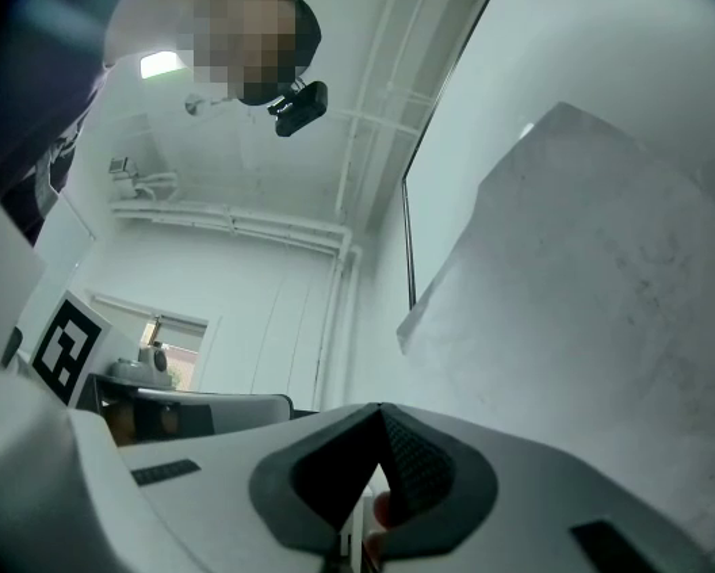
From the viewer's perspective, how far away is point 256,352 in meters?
1.677

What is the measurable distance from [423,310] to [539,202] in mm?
157

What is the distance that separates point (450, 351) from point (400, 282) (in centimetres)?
120.7

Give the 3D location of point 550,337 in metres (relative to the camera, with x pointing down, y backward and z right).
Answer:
(0.023, -0.072, 0.092)

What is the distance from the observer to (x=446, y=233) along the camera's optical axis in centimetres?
22.6

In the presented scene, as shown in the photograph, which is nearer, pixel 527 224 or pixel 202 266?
pixel 527 224

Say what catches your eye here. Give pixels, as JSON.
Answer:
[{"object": "sheet", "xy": [619, 268]}]

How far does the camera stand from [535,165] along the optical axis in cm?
7.5

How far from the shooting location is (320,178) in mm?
2340

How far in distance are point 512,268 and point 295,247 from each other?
2.443 metres

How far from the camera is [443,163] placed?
26.6cm

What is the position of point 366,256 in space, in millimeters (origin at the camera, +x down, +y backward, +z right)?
(-362, -2476, 104)

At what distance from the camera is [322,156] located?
83.40 inches

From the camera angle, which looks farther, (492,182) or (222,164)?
(222,164)

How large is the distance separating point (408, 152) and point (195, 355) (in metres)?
2.919

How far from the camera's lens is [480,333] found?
0.125 meters

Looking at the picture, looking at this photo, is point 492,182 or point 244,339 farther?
point 244,339

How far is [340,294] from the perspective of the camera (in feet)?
6.974
